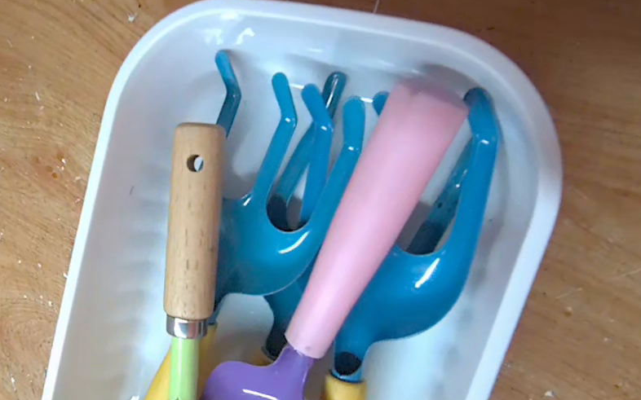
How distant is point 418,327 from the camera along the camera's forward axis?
0.229 meters

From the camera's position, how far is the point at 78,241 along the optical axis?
223 millimetres

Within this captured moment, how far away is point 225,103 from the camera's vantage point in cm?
26.1

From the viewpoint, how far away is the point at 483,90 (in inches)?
8.19

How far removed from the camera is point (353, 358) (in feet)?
0.786

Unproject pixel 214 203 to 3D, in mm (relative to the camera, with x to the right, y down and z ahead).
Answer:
(-46, 1, 238)

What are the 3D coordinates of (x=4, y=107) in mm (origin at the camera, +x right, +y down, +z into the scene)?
(-196, -57, 311)

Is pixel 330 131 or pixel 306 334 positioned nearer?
pixel 306 334

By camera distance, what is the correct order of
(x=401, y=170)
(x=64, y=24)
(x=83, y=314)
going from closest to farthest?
(x=401, y=170)
(x=83, y=314)
(x=64, y=24)

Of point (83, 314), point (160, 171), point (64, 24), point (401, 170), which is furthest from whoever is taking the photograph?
point (64, 24)

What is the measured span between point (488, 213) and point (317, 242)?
0.064 m

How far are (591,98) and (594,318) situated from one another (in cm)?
7.8

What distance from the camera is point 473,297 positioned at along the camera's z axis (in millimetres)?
239

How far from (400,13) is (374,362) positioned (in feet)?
0.471

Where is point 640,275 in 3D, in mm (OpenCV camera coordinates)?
(112, 28, 247)

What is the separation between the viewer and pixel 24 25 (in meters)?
0.308

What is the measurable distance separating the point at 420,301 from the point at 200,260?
8.9 centimetres

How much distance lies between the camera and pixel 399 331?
0.232m

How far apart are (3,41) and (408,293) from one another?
0.894 ft

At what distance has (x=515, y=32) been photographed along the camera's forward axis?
257mm

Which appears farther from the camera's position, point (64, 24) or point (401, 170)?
point (64, 24)

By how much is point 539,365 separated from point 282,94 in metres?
0.146

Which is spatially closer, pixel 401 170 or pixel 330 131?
pixel 401 170
